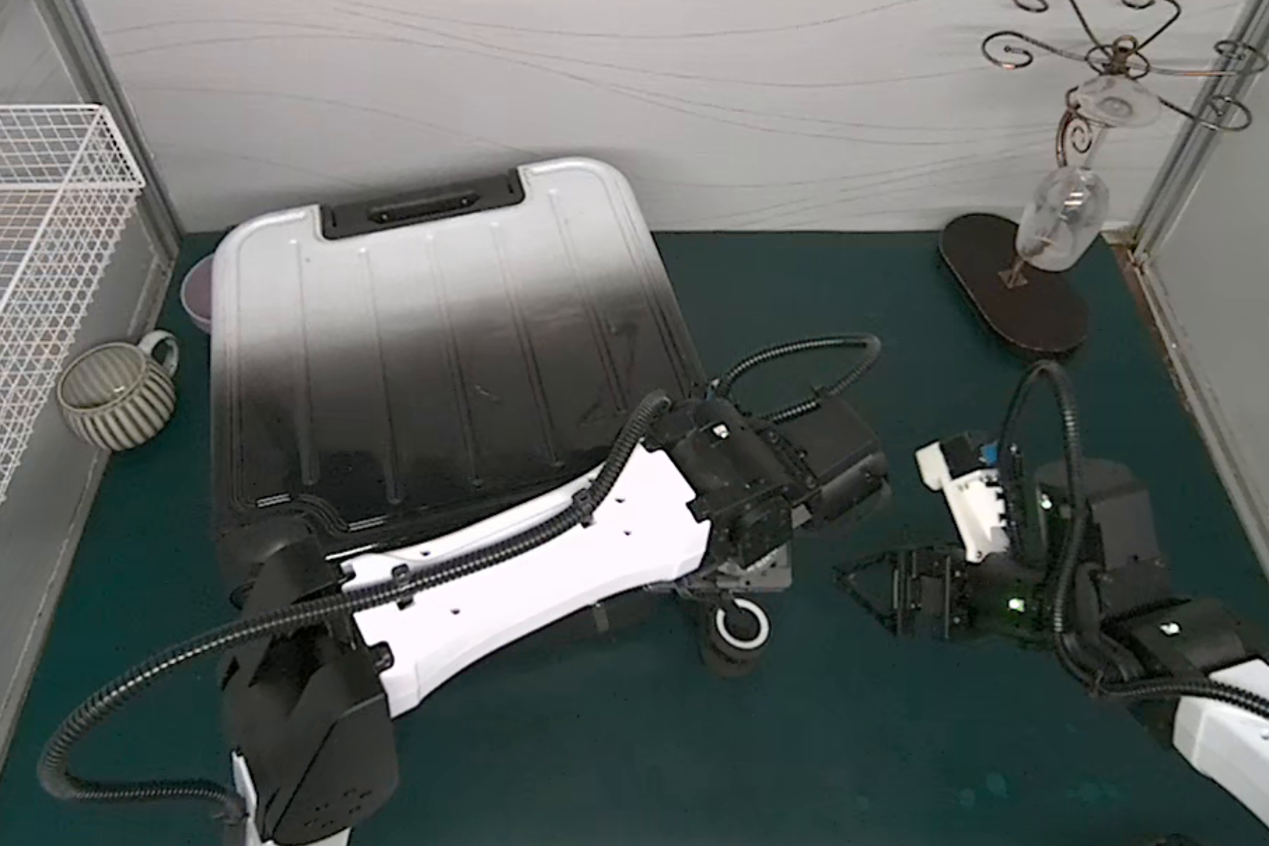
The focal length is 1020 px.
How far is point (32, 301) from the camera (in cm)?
68.0
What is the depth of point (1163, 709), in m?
0.582
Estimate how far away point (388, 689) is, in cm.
45.1
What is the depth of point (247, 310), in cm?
86.8
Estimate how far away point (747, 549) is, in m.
0.547
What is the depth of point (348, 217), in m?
0.945
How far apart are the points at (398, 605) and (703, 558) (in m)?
0.159
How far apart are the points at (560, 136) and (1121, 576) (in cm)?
74.8
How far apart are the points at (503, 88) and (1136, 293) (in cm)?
77.4
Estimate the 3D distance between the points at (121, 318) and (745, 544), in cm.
91.6
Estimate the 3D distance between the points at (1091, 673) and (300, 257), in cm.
69.6
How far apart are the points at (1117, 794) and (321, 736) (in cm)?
70.0
